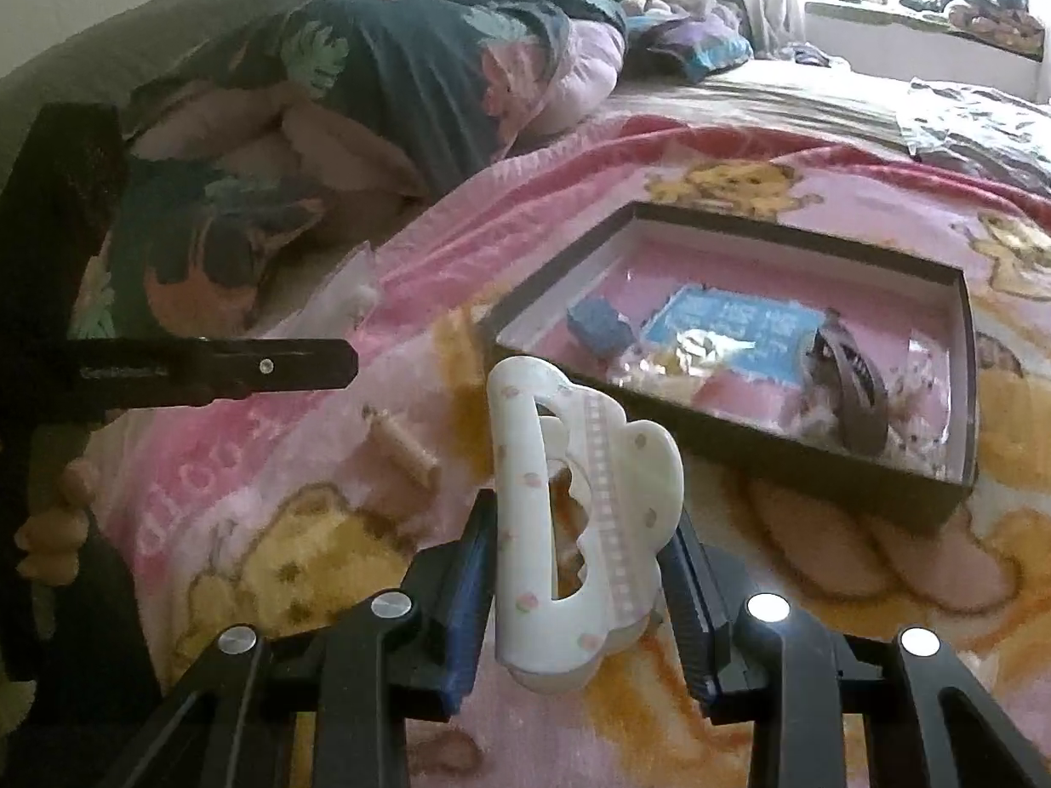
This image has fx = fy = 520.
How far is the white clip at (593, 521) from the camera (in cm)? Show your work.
Actual size ≈ 3.4 cm
Edge pixels: (500, 525), (678, 519)
Apparent size = sqrt((678 - 500)^2 + (525 - 519)^2) = 178 px
Depth = focal length * actual size / apparent size = 520 * 3.4 / 178 = 9.9 cm
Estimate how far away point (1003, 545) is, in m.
0.19
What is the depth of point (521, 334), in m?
0.37
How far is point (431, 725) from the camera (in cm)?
17.1
